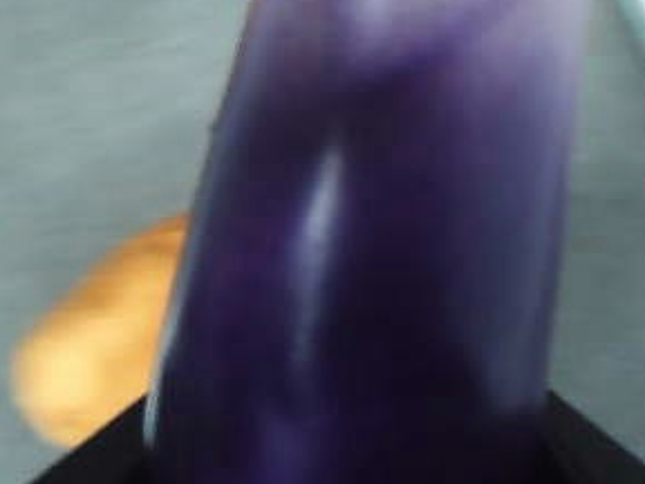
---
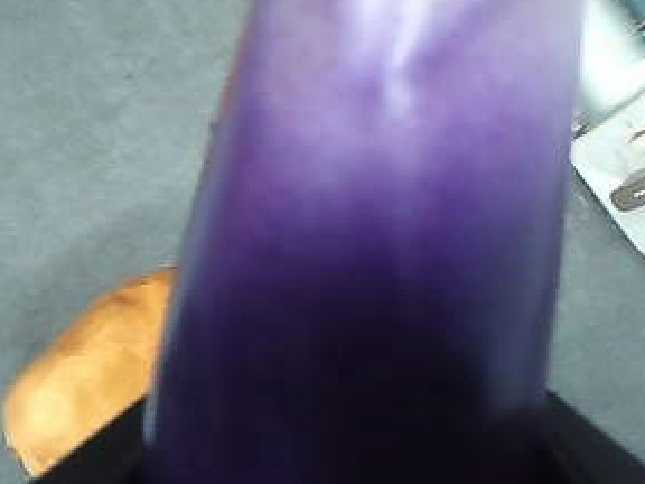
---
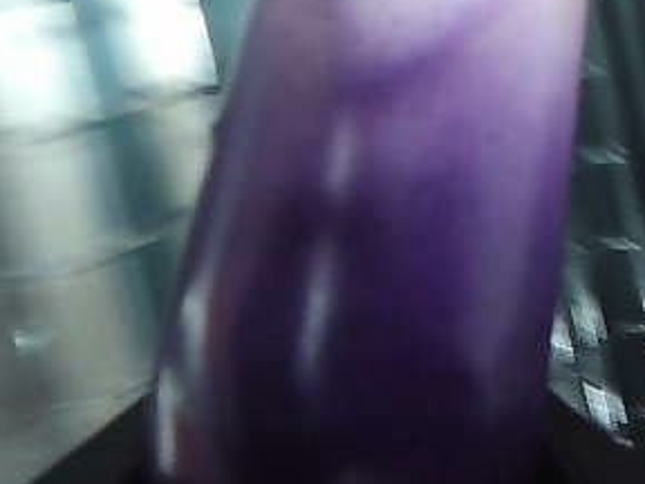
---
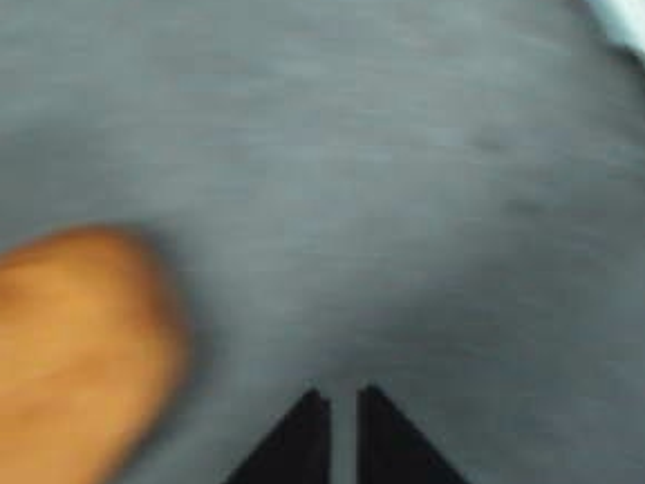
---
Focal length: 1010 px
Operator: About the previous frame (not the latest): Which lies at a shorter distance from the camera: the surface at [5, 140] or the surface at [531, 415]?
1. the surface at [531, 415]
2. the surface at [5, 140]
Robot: 1.
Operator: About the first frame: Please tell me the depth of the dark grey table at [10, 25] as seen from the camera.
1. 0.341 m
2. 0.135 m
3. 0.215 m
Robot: 1.
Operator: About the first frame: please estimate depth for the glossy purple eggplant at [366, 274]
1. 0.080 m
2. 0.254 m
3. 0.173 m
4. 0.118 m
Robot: 1.
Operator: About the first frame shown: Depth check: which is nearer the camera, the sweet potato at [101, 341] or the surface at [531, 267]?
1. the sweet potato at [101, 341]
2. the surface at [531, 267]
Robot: 2.
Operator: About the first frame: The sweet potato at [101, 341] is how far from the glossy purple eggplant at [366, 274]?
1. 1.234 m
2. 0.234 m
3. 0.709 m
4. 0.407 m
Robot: 2.
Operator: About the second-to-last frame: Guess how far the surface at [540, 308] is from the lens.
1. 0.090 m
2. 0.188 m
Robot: 1.
